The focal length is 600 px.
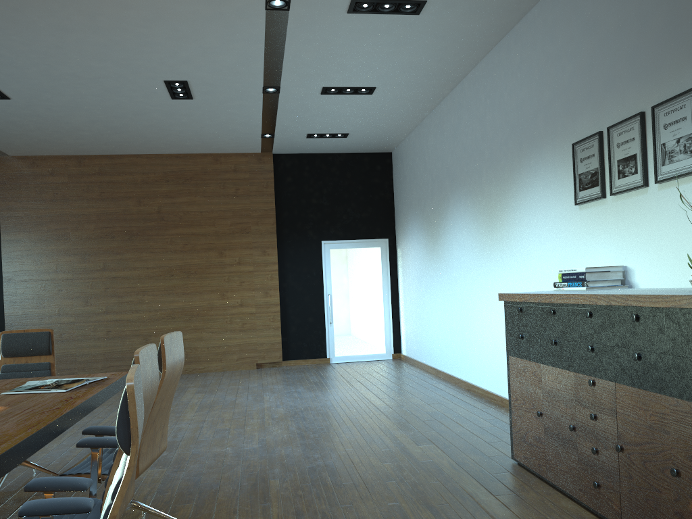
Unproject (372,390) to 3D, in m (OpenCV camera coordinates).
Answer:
(0.34, 1.32, 7.60)

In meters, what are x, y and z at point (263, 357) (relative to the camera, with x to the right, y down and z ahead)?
(-1.42, 1.20, 10.28)

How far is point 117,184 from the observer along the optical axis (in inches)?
392

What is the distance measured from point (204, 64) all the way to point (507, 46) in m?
3.07

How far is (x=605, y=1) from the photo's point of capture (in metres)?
4.22

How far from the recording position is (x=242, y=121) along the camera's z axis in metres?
8.36

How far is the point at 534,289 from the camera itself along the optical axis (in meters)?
5.49

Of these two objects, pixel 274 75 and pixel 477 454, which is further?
pixel 274 75

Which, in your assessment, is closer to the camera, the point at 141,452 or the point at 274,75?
the point at 141,452

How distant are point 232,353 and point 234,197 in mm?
2665

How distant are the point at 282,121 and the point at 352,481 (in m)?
5.77

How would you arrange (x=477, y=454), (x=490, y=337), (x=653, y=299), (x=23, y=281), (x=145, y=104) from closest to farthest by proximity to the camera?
(x=653, y=299), (x=477, y=454), (x=490, y=337), (x=145, y=104), (x=23, y=281)

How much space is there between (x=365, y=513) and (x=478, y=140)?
455 centimetres

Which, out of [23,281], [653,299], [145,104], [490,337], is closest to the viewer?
[653,299]

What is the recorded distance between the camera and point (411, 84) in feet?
23.5

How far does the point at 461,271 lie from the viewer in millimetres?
7407

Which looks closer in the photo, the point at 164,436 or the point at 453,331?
the point at 164,436

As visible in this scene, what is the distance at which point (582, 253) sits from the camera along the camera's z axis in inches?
184

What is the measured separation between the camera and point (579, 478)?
11.3 ft

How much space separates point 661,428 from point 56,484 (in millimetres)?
2541

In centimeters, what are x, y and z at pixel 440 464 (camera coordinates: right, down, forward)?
(69, 130, 439)

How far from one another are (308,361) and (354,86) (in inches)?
198

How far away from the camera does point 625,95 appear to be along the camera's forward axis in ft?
13.3
